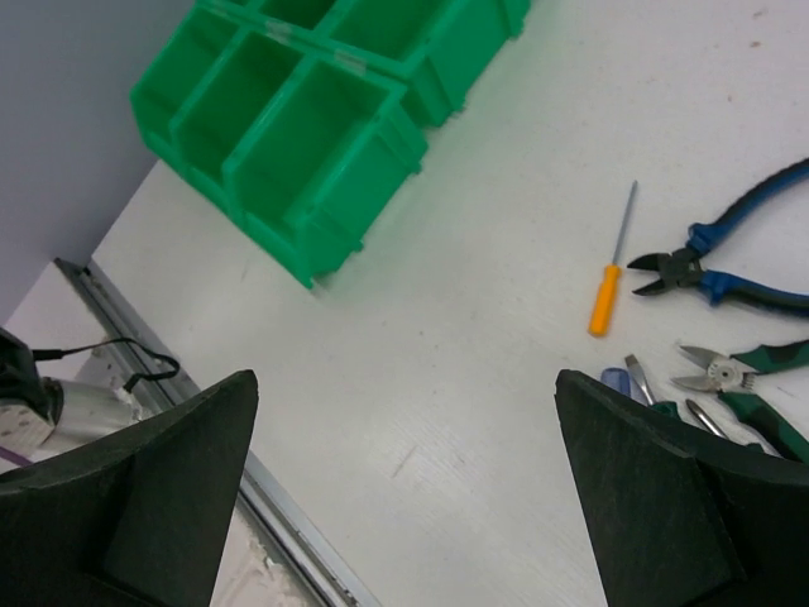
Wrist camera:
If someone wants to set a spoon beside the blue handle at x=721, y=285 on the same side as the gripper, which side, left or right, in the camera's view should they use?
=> left
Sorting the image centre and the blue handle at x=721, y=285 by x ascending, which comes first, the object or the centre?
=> the centre
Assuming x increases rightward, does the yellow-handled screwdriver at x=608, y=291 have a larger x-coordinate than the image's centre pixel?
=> yes
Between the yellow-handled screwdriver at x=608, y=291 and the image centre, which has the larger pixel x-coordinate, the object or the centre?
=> the object
